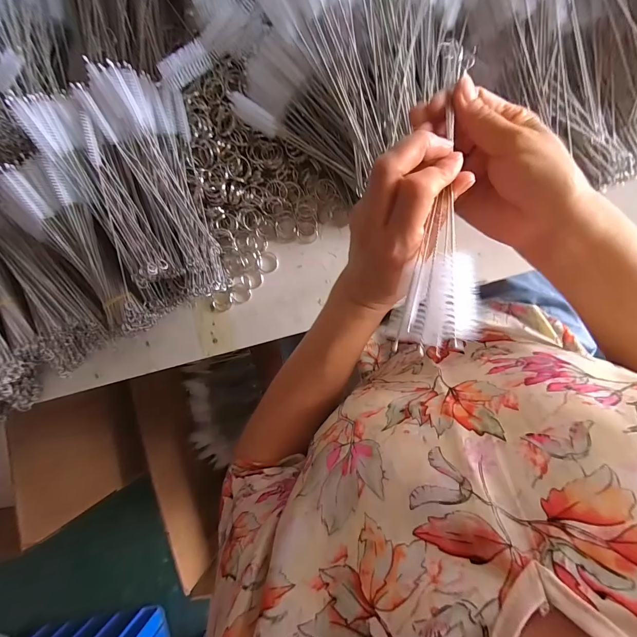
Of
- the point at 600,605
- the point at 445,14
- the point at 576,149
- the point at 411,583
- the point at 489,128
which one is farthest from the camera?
the point at 576,149

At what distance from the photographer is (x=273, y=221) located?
0.38 metres

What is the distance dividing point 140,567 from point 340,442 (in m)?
2.13

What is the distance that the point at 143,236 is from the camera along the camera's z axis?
1.149 ft

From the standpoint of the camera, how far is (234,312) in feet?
1.30

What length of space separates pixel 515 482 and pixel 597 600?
46 mm

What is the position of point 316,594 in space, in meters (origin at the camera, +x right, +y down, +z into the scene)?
(-0.001, 0.140, 0.161)

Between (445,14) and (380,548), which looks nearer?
(380,548)

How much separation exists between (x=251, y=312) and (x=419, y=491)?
0.28 meters

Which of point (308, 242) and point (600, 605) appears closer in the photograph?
point (600, 605)

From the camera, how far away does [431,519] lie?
15.4 cm

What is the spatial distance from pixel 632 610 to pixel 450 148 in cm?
22.1

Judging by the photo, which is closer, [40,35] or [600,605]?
[600,605]

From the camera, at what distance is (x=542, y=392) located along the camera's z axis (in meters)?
0.18

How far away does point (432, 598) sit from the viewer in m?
0.13

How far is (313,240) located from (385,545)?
0.988 ft

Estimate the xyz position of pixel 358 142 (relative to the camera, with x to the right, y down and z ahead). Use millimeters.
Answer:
(38, -166, 299)

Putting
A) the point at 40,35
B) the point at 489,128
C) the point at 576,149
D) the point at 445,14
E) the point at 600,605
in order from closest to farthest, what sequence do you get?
the point at 600,605, the point at 489,128, the point at 445,14, the point at 576,149, the point at 40,35

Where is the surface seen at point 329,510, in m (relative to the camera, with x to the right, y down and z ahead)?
(0.006, 0.115, 0.190)

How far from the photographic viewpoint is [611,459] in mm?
140

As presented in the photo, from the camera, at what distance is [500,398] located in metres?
0.19

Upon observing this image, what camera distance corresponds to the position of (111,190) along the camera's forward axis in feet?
1.11

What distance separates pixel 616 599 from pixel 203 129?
0.44 meters
